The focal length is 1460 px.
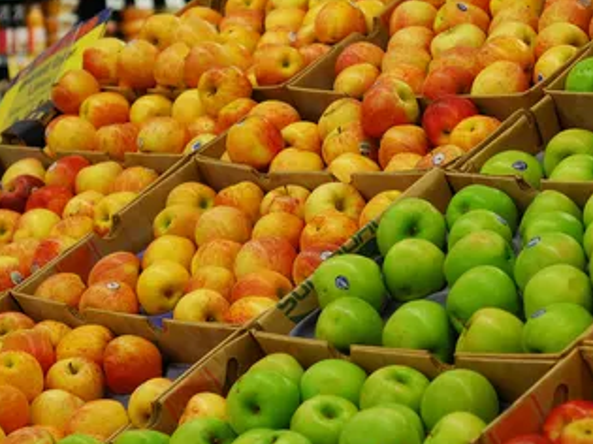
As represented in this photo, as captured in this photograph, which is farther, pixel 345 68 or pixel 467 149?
pixel 345 68

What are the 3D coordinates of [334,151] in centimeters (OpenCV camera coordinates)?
(8, -15, 304)

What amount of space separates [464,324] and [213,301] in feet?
1.88

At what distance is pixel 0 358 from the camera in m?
2.61

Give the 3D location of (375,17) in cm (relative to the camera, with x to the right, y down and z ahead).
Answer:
(19, -49, 350)

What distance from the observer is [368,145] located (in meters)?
3.03

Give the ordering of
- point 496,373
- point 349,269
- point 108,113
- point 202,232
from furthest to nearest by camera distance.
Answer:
point 108,113 > point 202,232 > point 349,269 > point 496,373

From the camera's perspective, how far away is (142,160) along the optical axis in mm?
3360

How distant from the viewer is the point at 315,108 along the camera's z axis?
3306 mm

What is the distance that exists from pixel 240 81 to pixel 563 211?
3.86ft

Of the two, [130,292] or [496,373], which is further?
[130,292]

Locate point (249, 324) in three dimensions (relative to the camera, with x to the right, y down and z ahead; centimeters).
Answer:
(-8, 17, 244)

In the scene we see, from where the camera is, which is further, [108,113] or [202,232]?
[108,113]

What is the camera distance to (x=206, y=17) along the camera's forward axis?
153 inches

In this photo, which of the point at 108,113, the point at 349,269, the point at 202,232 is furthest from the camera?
the point at 108,113

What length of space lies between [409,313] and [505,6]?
1.24m

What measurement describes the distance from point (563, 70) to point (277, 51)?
78 cm

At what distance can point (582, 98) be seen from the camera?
2.77m

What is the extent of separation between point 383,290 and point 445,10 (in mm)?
1114

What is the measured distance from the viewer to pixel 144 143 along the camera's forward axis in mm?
3409

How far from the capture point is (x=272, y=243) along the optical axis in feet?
9.04

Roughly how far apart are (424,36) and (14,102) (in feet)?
4.62

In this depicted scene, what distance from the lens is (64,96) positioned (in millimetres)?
3747
